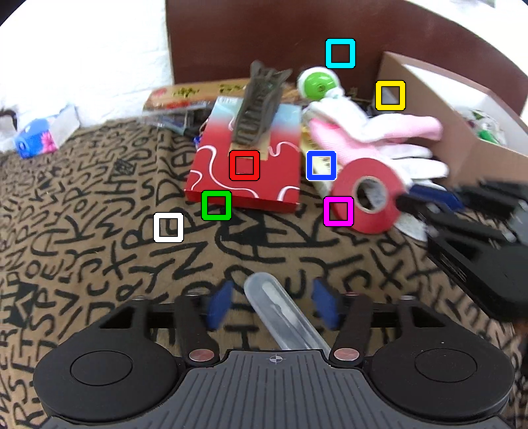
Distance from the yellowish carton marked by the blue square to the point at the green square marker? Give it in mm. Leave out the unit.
119

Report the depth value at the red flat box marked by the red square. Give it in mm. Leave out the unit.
225

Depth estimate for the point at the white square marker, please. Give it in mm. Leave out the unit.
229

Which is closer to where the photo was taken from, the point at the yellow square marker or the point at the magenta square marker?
point at the magenta square marker

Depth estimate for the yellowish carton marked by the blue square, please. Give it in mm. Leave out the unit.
257

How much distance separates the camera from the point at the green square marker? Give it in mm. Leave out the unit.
246

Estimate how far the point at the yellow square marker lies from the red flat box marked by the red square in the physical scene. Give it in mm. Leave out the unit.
290

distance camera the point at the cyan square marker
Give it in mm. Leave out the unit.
338

